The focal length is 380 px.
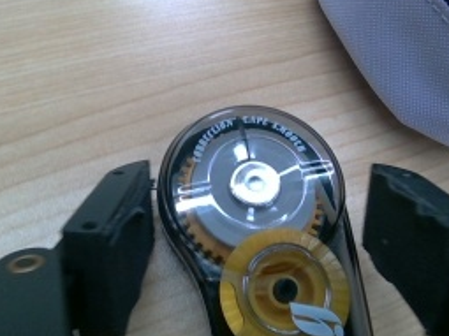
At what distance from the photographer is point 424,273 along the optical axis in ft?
0.231

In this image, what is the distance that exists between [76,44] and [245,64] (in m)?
0.060

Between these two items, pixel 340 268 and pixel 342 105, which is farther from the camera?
pixel 342 105

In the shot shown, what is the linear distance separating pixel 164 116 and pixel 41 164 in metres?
0.040

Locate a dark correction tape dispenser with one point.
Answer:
(263,245)

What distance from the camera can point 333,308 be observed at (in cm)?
7.6

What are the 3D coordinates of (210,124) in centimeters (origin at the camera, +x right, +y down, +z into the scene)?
(-0.3, -1.1, 9.5)

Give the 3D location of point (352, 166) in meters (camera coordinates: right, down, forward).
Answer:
(0.040, 0.000, 0.121)

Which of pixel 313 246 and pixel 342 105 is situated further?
pixel 342 105

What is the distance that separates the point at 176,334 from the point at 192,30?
103mm

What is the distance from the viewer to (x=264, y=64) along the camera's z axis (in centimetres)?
13.7

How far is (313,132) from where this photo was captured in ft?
0.315

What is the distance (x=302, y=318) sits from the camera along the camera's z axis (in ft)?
0.246

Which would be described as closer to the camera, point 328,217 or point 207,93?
point 328,217

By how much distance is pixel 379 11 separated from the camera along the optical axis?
112 millimetres

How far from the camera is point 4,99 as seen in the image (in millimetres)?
123

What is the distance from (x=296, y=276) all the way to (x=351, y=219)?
0.030 metres

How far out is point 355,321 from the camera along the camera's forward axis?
7.6 cm
